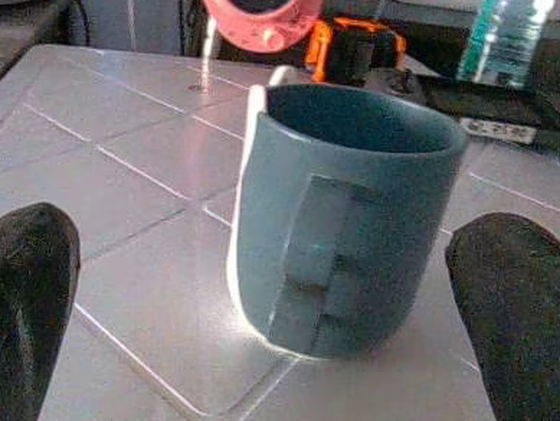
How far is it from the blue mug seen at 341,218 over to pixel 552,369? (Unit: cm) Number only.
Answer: 12.2
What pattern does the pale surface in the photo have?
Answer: Squares marked by lines, like tiles
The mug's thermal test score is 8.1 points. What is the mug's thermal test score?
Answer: The mug's thermal test score is 8.1 points.
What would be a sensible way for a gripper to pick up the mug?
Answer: Grip it gently by the handle
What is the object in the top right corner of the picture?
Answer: It looks like a clear plastic bottle.
